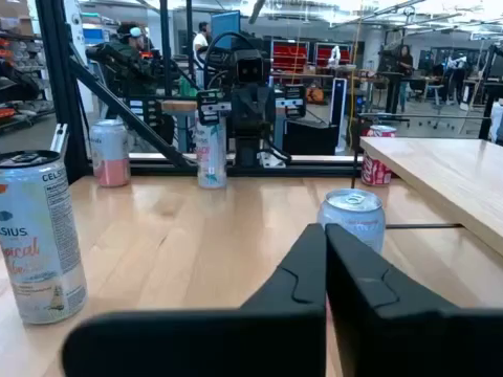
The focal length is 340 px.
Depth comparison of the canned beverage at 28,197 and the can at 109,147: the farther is the can.
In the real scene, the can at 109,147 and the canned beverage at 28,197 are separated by 40.0 cm, point to point.
